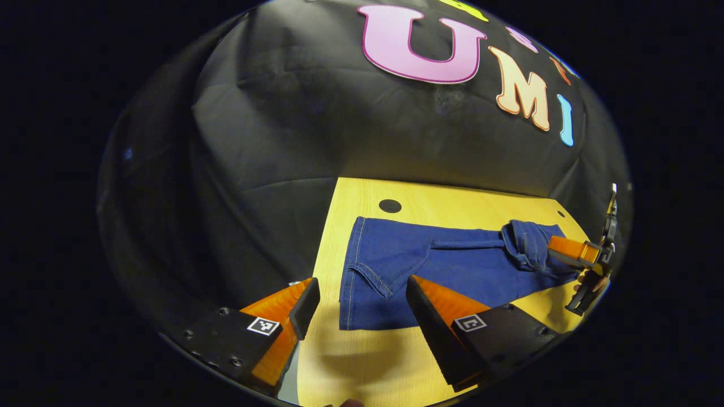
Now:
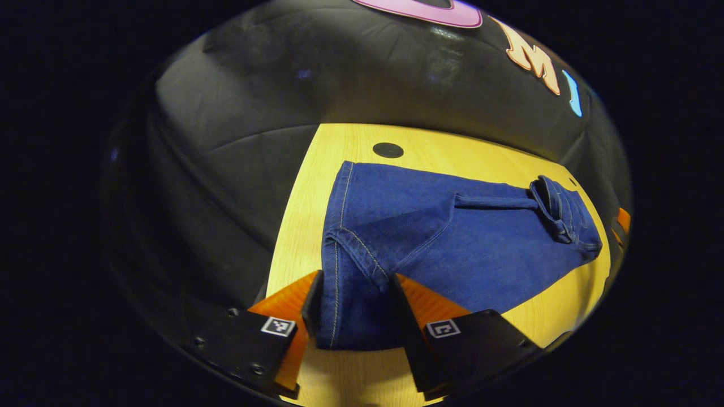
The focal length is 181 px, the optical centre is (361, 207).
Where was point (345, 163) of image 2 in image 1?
[359, 218]
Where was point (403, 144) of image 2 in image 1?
[402, 200]
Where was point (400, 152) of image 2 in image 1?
[399, 208]
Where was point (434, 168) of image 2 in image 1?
[422, 219]
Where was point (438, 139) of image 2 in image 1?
[430, 193]
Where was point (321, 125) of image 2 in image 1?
[340, 179]
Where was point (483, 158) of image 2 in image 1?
[466, 206]
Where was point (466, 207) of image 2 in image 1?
[440, 249]
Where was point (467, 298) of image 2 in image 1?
hidden
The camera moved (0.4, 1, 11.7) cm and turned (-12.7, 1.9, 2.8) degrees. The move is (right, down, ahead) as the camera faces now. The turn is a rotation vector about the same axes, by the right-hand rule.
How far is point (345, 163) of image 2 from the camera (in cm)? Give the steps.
In image 1: (359, 218)
Lens distortion: too large to triangulate
Depth by eye ~ 25.5 cm
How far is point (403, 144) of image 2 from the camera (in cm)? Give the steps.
In image 1: (402, 200)
Lens distortion: too large to triangulate
Depth by eye ~ 32.4 cm
